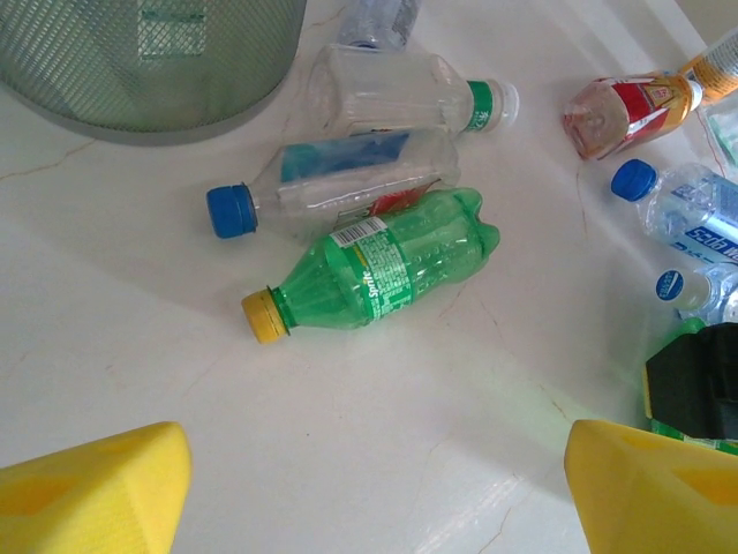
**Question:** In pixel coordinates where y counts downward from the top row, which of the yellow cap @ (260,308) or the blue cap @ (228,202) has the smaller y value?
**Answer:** The blue cap.

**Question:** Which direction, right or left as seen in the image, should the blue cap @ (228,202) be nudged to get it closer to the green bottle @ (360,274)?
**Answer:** Right.

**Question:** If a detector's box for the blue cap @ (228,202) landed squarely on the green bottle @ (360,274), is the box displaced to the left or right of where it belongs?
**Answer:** Right.

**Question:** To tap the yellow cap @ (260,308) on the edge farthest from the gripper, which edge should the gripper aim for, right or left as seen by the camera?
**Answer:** Left.

